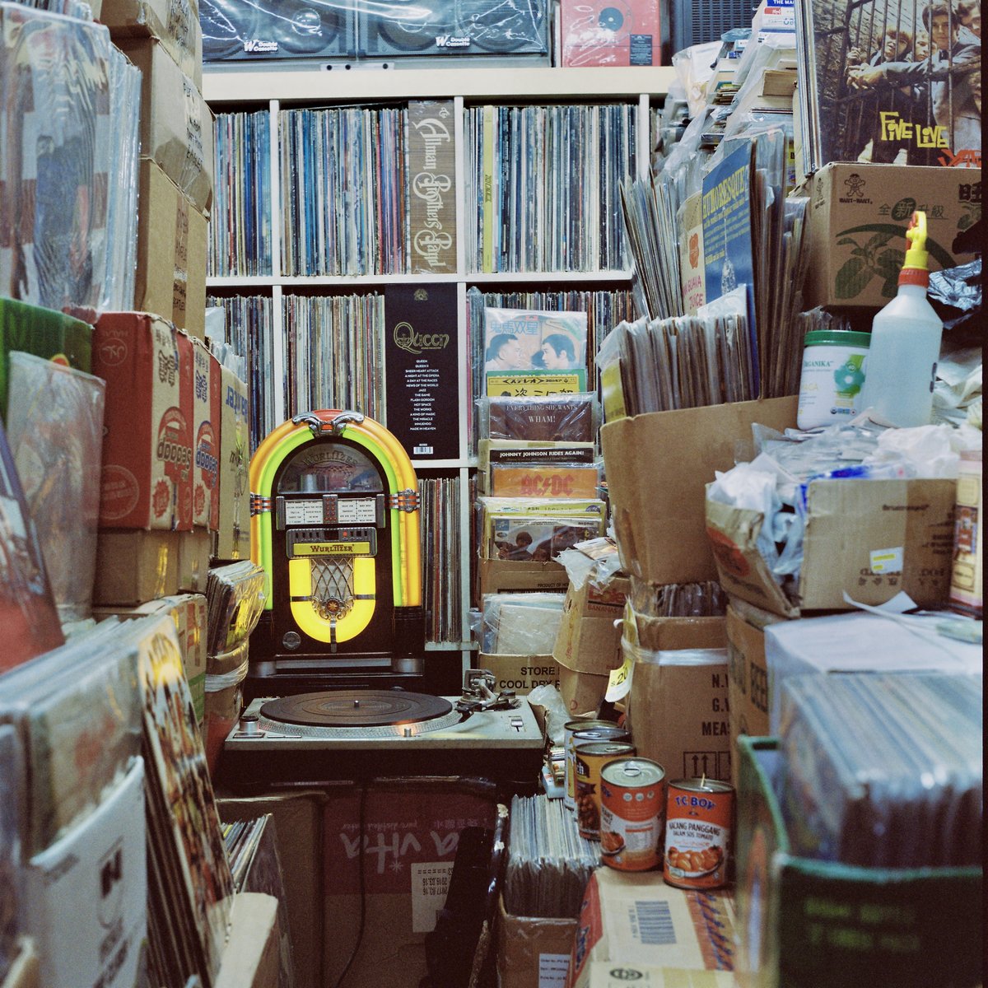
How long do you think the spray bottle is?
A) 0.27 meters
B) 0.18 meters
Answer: A
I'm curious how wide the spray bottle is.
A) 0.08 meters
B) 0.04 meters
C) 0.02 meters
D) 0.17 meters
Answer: A
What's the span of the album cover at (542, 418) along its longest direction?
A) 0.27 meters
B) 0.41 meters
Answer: A
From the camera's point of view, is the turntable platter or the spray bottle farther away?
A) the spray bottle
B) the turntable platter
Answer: B
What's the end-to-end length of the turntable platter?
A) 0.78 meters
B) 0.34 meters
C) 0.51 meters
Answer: B
